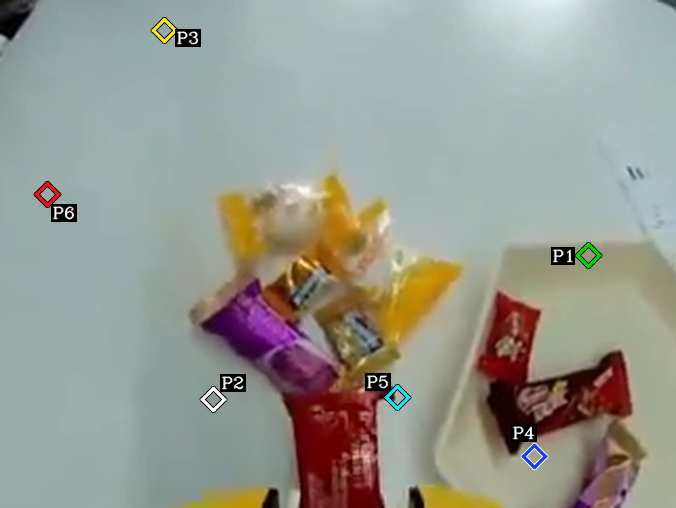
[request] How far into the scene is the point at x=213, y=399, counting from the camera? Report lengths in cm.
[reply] 19.9 cm
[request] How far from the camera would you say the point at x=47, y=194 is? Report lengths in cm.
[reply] 25.8 cm
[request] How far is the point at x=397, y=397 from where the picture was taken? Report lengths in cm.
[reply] 20.5 cm
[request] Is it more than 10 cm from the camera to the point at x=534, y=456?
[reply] yes
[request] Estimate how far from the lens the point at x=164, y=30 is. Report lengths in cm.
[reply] 36.5 cm
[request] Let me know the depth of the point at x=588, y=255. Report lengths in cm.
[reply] 22.6 cm
